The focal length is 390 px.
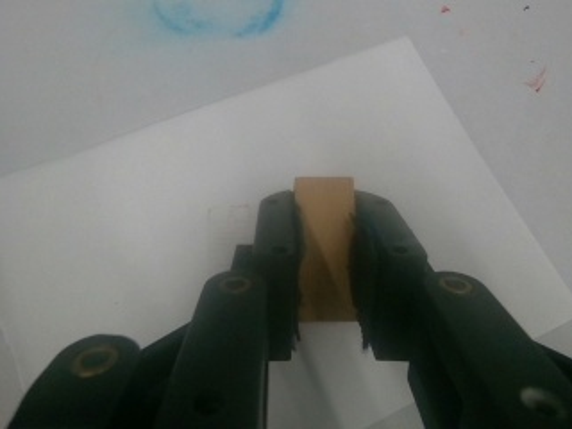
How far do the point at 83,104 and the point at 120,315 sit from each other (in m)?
0.07

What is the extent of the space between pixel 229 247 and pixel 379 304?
5.3 cm

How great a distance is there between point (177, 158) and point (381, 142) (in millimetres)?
66

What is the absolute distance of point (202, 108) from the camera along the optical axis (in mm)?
128

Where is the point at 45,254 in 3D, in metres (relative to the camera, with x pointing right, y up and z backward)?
(-0.069, -0.012, -0.112)

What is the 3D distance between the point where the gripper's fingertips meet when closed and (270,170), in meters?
0.03

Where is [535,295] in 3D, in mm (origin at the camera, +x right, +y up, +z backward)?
(74, -24, -114)

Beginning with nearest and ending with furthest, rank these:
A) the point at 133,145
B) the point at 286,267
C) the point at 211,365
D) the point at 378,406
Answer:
the point at 211,365, the point at 286,267, the point at 378,406, the point at 133,145

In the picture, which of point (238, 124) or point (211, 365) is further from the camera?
point (238, 124)

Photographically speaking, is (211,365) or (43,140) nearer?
(211,365)

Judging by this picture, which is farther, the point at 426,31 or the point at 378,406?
the point at 426,31

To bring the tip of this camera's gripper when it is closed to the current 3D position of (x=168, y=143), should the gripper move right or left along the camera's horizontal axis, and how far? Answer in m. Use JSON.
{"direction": "left", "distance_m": 0.047}

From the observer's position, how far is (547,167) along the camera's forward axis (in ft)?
0.41

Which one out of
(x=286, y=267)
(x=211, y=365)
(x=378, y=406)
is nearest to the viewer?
(x=211, y=365)

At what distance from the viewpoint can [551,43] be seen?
0.14 metres

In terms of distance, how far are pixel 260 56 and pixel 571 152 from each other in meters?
0.11

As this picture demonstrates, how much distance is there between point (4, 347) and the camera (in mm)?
105

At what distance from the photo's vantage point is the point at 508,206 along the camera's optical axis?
0.12 metres

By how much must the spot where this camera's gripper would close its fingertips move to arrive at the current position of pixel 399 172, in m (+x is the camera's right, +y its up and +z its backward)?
(0.026, 0.020, -0.012)

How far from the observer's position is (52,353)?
10.5 centimetres

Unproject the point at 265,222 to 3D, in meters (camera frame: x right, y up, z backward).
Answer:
(-0.005, -0.002, -0.086)

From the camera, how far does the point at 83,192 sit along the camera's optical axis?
0.12m

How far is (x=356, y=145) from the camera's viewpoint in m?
0.13

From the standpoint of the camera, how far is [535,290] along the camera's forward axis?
11.4 centimetres

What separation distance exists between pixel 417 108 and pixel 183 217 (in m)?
0.09

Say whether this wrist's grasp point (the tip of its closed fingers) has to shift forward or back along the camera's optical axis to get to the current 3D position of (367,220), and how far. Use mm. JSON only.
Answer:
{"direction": "back", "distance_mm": 26}

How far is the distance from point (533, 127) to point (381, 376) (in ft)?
0.32
